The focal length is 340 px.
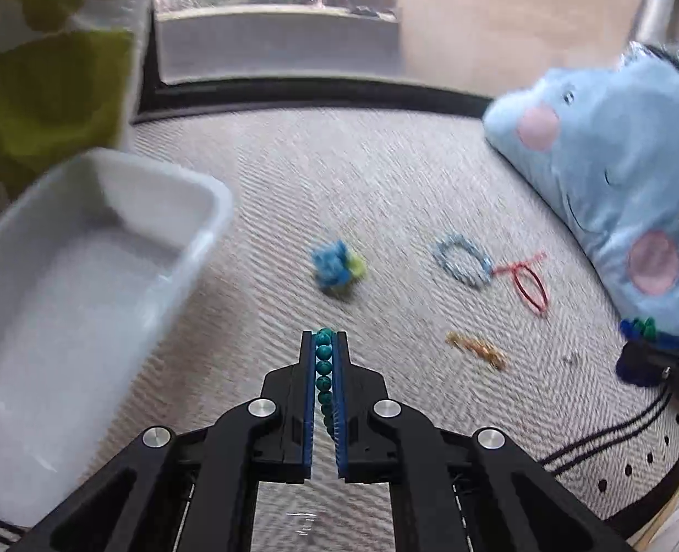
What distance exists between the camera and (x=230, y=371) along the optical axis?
229 mm

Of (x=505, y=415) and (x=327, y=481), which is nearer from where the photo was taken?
(x=327, y=481)

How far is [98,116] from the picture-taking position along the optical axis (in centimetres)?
24.4

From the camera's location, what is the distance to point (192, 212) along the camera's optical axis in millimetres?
253

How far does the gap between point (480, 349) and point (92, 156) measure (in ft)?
1.312

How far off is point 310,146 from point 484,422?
1.199ft

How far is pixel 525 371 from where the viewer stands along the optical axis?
26.1 cm

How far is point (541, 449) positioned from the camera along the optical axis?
0.218 m

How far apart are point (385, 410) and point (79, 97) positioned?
36.6cm

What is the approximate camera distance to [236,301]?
264 millimetres

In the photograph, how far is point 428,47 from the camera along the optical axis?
0.500m

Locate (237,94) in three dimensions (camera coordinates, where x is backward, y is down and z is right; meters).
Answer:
(-0.456, -0.280, -0.156)

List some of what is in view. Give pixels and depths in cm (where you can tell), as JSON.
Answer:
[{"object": "blue plush pillow", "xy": [640, 185]}, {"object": "herringbone mat", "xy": [376, 185], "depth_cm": 37.9}, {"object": "light-blue bead bracelet", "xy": [463, 261]}, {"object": "gold chain", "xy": [476, 347]}, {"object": "red cord bracelet", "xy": [528, 282]}, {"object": "blue-yellow pipe-cleaner ring", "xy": [334, 266]}]

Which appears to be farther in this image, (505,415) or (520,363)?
(520,363)

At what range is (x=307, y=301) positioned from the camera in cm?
27.5

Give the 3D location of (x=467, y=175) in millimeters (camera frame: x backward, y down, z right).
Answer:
(-428, -136, 178)

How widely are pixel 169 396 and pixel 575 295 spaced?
1.363 ft

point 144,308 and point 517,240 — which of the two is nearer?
point 144,308
